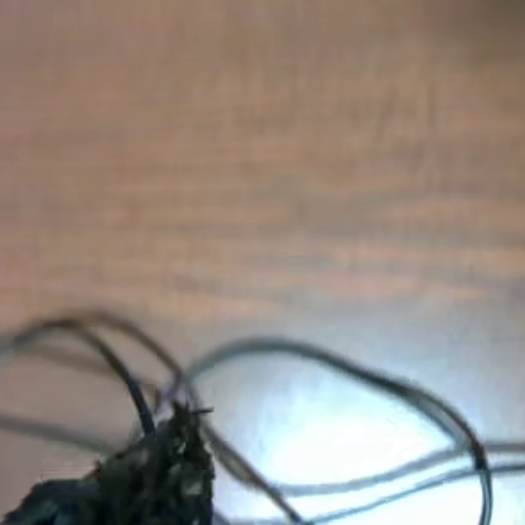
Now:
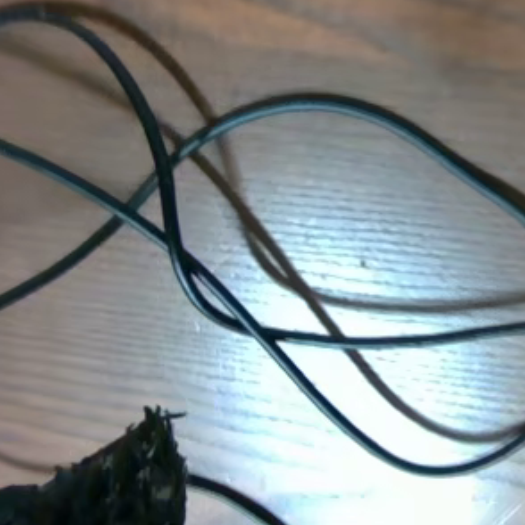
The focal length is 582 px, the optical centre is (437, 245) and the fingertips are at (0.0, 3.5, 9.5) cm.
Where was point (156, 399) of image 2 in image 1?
out of view
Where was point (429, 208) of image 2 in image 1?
[344, 409]
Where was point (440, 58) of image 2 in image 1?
[329, 302]
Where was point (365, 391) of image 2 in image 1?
out of view
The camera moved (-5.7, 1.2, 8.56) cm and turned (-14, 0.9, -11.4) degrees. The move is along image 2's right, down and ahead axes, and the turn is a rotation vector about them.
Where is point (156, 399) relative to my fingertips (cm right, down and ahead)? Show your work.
Same point in image 1: out of view, so can't triangulate
Depth by eye: about 24.7 cm
Right of the camera: about -12.1 cm
Down from the camera: about 6.6 cm
Offset = (right, down, depth) - fingertips = (-12.1, 6.6, 24.7) - (0.0, 3.5, 9.5) = (-12.1, 3.1, 15.2) cm
Between the fingers? no
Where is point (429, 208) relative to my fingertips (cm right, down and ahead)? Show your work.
Same point in image 1: (344, 409)
Lens distortion: small
With the camera's turn undone = (344, 409) rotated by (14, -0.9, 11.4) degrees = (322, 242)
Shift in x = 322 - 429 = -107 px
Pixels from centre = 322 - 437 = -115 px
Depth = (focal length * move right - pixels from centre * move ahead) / shift = (582 * (-5.7) - (-115) * 8.56) / (-107) = (-3317.4 - (-984.4)) / (-107) = -2333 / (-107) = 21.8 cm
Right of the camera = (x - centre x) * depth / focal length = (429 - 437) * 21.8 / 582 = -0.3 cm
Down from the camera = (y - centre y) * depth / focal length = (208 - 245) * 21.8 / 582 = -1.4 cm
Offset = (right, down, depth) - fingertips = (-0.3, -1.4, 21.8) - (0.0, 3.5, 9.5) = (-0.3, -4.9, 12.3) cm
Between the fingers? no
